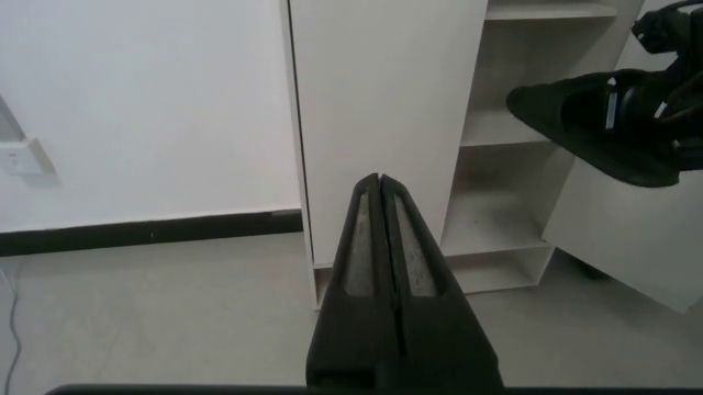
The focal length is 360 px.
Less than 100 cm from the camera: is that where the surface at (75, 205) is? Return a boolean.
true

How far into the scene is the surface at (36, 127), counting from the camera (cm)? Reply in plain English.
61 cm or so.

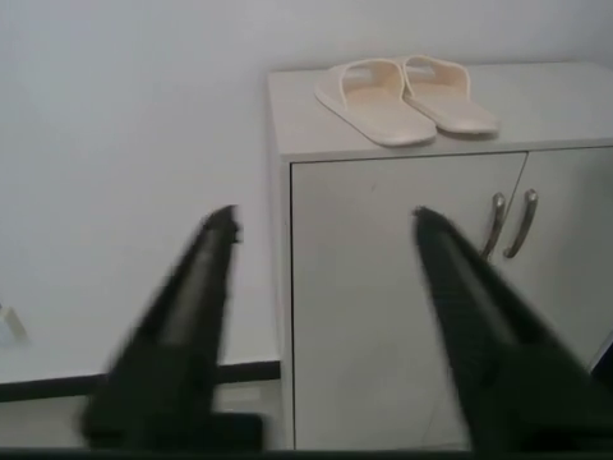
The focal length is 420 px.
Less than 32 cm from the camera: is that where the surface at (69, 335) is? Return a boolean.
false

How far into the scene is the surface at (93, 27), counting from the camera (cm)? Reply in plain English.
49 cm or so.

